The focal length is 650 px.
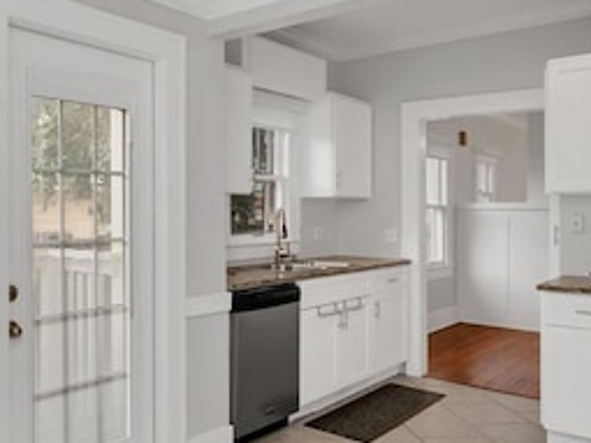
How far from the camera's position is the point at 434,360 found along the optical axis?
6.03 meters

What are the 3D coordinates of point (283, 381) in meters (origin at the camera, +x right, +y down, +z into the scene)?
(-0.10, 0.97, 4.00)

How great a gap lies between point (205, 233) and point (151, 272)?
0.37 metres

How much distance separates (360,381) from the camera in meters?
4.83

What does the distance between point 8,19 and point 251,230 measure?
2.67 m

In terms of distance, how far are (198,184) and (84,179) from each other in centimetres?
66

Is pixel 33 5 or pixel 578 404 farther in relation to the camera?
pixel 578 404

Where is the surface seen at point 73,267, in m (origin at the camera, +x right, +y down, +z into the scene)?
(-1.03, 0.21, 2.86)

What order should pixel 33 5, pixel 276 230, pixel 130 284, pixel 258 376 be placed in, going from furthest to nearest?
pixel 276 230 > pixel 258 376 > pixel 130 284 > pixel 33 5

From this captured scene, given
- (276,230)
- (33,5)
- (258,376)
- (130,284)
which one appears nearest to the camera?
(33,5)

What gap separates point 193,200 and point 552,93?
93.3 inches

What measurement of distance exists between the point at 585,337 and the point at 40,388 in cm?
288

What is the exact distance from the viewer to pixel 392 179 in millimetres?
5499

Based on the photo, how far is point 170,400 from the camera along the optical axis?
3.24 m

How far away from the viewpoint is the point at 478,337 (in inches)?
278

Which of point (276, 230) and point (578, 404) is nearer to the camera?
point (578, 404)

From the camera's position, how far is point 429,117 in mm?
5345

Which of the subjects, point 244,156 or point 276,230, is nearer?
point 244,156

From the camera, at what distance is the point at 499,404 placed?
4.78m

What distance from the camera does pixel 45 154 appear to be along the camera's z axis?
8.90 ft

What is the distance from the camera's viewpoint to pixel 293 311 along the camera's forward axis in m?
4.06

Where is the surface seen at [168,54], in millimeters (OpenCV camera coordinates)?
(-657, -843, 3178)

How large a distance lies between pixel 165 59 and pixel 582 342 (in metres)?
2.73
